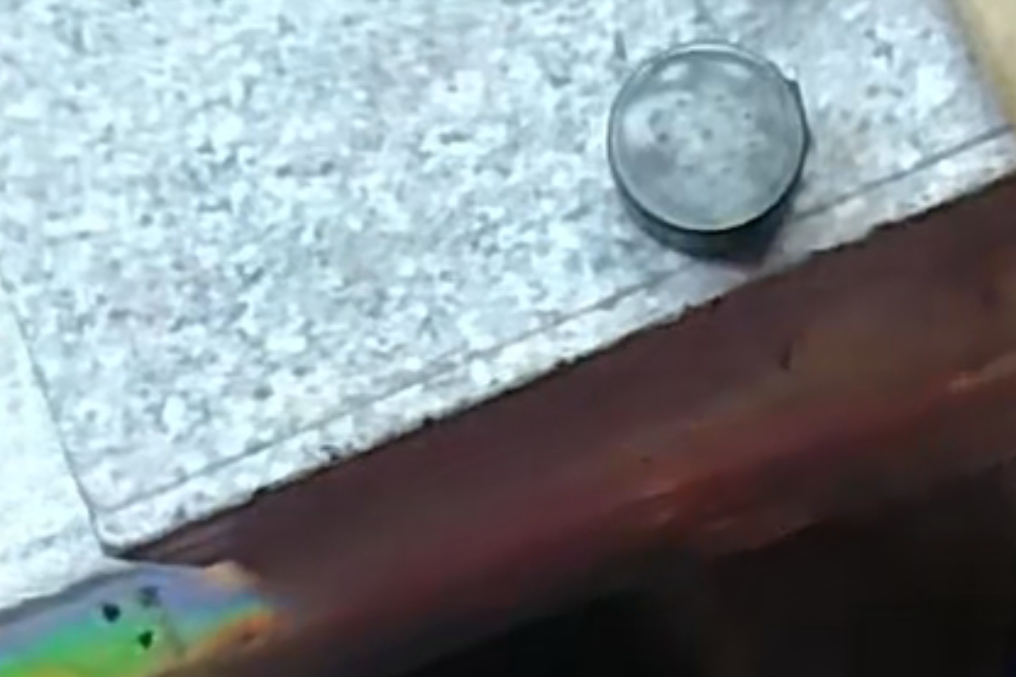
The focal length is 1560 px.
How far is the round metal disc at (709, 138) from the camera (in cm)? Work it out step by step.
Edge pixels: (709, 42), (709, 260)
Physical size ≈ 4.3 cm
Size in pixels = 260 - 42 = 218 px
Depth = focal length · physical size / size in pixels = 1560 · 4.3 / 218 = 30.8 cm
